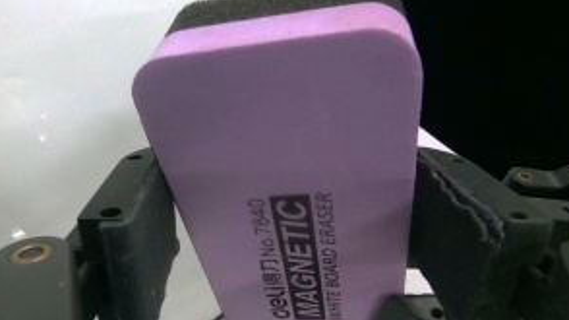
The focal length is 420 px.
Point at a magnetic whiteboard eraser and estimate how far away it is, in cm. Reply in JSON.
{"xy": [281, 179], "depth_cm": 9.1}
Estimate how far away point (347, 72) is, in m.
0.075
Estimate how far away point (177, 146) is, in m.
0.088
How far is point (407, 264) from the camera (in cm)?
11.2
